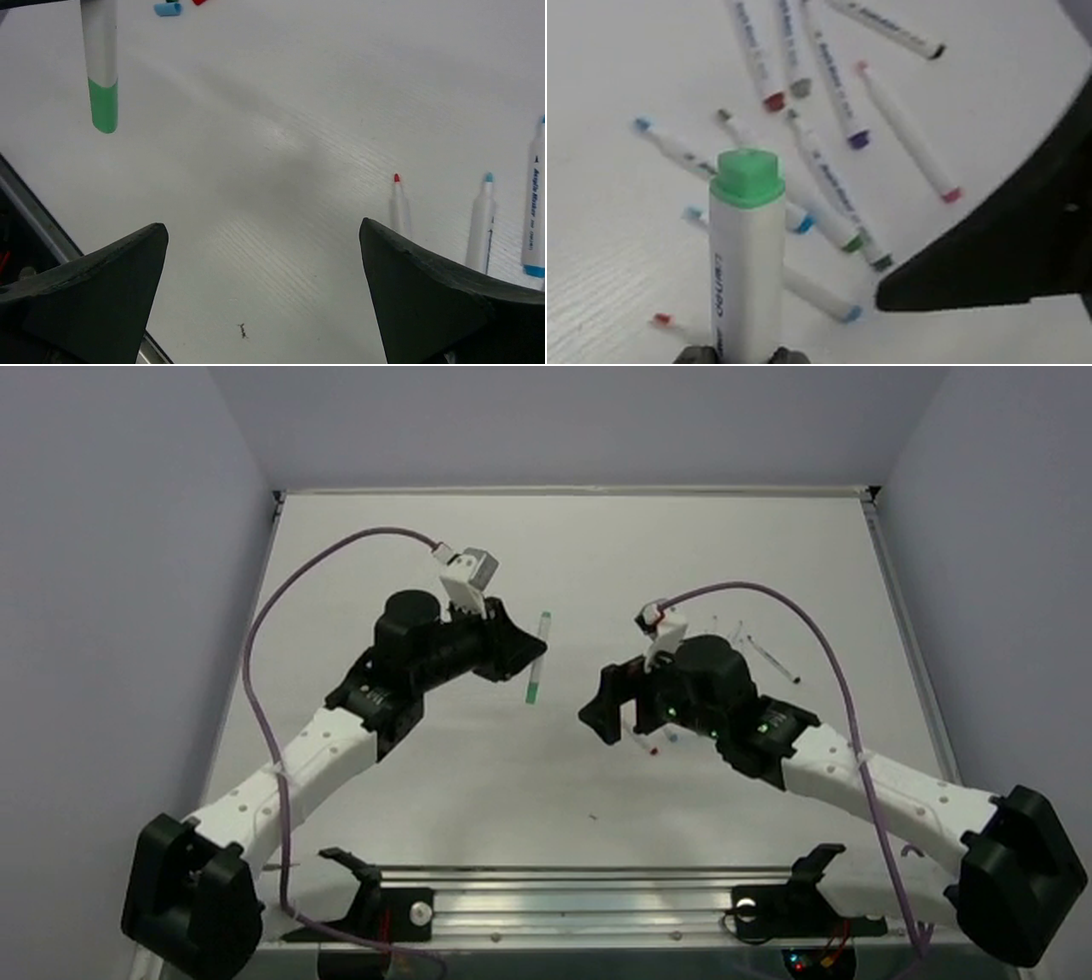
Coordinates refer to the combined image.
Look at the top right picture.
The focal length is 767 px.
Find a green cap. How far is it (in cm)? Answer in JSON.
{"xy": [748, 180], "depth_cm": 12.6}
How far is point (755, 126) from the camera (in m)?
0.448
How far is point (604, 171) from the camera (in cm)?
38.9
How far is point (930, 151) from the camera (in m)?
0.507
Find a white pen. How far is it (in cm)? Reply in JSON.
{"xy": [741, 305], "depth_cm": 13.3}
